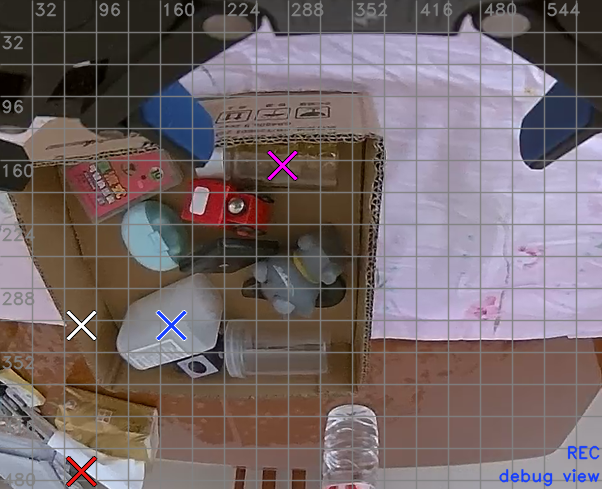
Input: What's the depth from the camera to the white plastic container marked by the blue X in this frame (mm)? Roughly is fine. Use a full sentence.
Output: The white plastic container marked by the blue X sits 357 mm from the camera.
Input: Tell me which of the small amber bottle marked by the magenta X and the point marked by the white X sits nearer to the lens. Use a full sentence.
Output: Comparing how far the small amber bottle marked by the magenta X and the point marked by the white X are from the camera, the nearer is the small amber bottle marked by the magenta X.
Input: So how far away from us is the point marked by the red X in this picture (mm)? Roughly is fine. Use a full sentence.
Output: The distance from the camera to the point marked by the red X is 1190 mm.
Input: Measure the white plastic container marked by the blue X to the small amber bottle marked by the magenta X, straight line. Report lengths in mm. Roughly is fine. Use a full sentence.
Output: Measured in 3D, the distance from the white plastic container marked by the blue X to the small amber bottle marked by the magenta X is 159 mm.
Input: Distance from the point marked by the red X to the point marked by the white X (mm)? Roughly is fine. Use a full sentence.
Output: The real-world distance between the point marked by the white X and the point marked by the red X is approximately 1112 mm.
